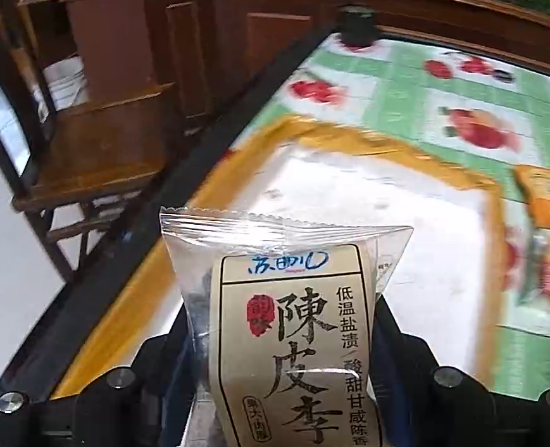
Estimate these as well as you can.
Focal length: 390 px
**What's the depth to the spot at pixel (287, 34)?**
124.3 centimeters

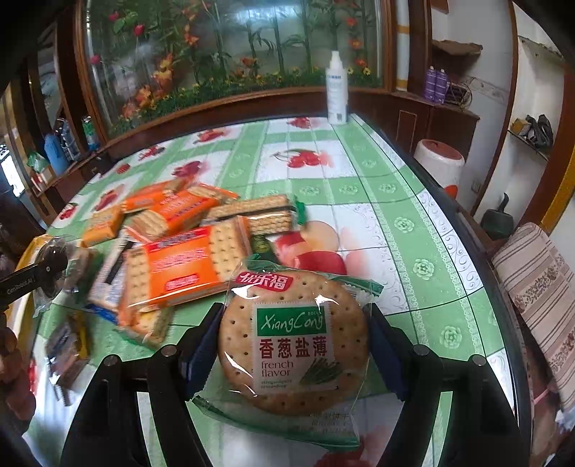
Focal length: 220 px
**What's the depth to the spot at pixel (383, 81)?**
90.2 centimeters

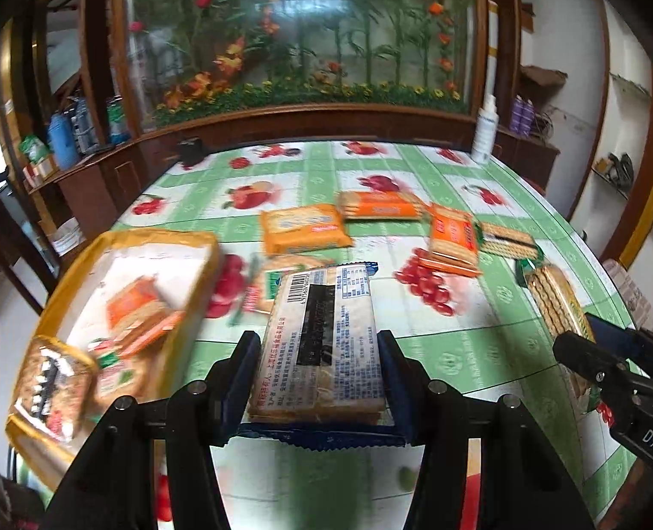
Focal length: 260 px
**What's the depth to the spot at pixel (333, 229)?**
28.5 centimeters

